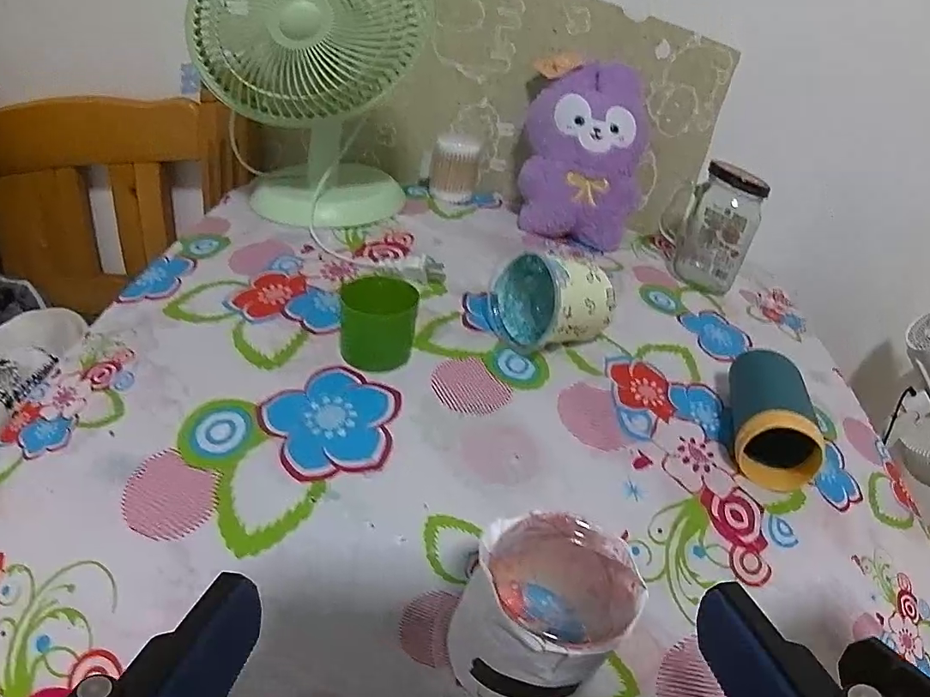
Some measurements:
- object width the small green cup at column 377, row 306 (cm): 4.7
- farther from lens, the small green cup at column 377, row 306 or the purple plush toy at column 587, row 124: purple plush toy
